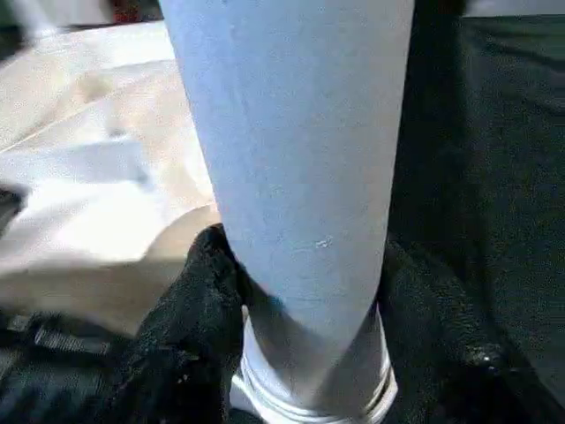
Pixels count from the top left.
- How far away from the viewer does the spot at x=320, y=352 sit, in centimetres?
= 9.4
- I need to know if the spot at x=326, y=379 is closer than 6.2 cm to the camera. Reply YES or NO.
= NO.
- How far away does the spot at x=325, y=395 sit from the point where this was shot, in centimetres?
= 10.6
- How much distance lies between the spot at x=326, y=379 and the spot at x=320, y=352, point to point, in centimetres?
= 1.3
